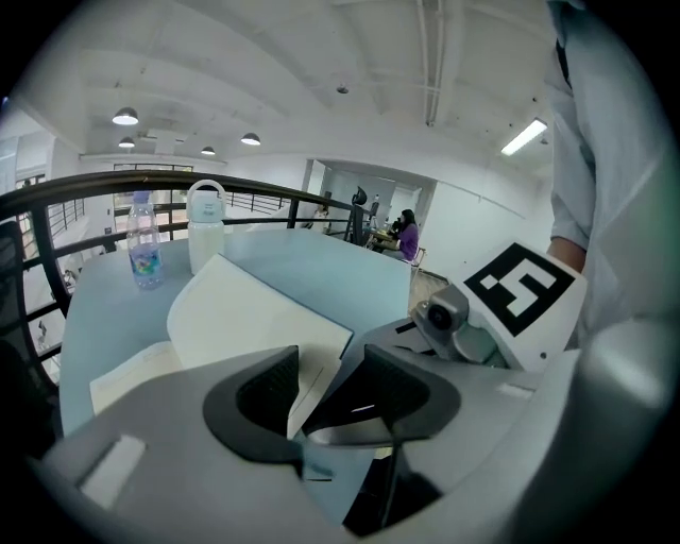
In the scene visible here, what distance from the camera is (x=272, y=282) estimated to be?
389mm

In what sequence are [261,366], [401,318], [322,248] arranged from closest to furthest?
[261,366] < [401,318] < [322,248]

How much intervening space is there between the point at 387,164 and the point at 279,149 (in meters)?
3.45

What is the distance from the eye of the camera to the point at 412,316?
0.404 ft

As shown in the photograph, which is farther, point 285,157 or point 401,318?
point 285,157

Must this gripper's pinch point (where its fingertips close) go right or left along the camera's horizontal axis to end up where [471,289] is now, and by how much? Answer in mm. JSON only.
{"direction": "right", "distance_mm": 81}

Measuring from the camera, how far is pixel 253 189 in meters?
0.80

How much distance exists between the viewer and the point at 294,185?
4.62m

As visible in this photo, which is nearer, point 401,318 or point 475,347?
point 475,347

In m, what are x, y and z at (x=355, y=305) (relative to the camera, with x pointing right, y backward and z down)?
(0.047, -0.382, 0.092)

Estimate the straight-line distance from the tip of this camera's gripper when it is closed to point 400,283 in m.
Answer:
0.54

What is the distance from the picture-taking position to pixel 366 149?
3.54 meters

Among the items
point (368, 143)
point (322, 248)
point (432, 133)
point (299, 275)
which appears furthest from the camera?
point (368, 143)

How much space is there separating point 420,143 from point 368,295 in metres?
4.33

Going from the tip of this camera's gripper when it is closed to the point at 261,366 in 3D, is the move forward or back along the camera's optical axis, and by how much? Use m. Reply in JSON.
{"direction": "back", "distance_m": 0.046}

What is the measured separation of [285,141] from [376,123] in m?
2.85

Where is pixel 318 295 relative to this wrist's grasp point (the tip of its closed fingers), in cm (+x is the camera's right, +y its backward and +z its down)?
(-5.2, -27.4, 1.5)

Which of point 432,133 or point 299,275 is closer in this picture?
point 299,275

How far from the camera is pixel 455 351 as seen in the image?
3.05 inches

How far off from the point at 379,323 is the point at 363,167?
4851 mm

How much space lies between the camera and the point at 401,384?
0.208 feet

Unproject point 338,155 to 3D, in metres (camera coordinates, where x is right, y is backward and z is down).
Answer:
(0.066, -3.880, -3.105)

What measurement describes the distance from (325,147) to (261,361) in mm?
5193

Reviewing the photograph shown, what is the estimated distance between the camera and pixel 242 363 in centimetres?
6.2

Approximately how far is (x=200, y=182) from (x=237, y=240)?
37.5 cm

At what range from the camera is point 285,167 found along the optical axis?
14.737ft

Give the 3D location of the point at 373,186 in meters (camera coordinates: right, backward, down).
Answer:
(1.194, -4.704, -2.605)
